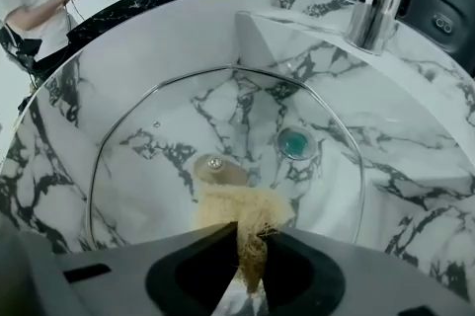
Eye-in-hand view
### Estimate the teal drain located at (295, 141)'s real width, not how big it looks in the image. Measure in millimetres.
57 millimetres

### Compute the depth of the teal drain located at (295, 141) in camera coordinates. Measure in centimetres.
21.7 centimetres

